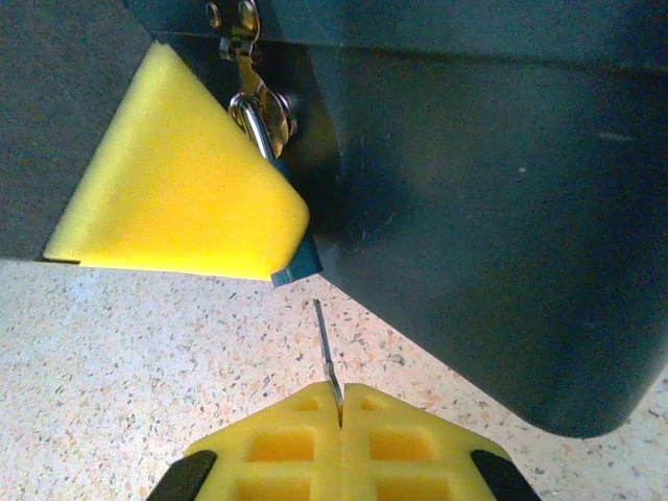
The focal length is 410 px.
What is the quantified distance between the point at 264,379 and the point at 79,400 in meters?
0.127

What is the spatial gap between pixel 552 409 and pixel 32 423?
28.3cm

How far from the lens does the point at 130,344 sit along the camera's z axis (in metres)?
0.233

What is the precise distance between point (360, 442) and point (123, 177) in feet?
0.180

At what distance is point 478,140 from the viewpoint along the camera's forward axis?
5.2cm

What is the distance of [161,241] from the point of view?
64mm

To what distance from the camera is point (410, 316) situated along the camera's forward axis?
0.275 feet

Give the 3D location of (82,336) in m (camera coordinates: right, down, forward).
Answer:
(-0.162, 0.052, 0.259)

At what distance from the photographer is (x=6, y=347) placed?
0.296 m

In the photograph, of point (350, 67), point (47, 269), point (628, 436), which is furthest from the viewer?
point (47, 269)

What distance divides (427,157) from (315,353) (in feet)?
0.422

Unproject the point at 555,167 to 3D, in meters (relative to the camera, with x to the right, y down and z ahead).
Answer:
(0.025, -0.010, 0.046)

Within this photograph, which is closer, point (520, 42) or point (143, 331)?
point (520, 42)

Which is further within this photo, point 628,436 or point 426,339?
point 628,436

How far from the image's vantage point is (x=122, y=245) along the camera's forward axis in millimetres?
61

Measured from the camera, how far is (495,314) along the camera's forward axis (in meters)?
0.063

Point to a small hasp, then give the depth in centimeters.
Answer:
(234, 19), 8.1 centimeters

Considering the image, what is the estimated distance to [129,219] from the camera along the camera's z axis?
2.37 inches

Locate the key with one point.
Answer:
[327, 350]
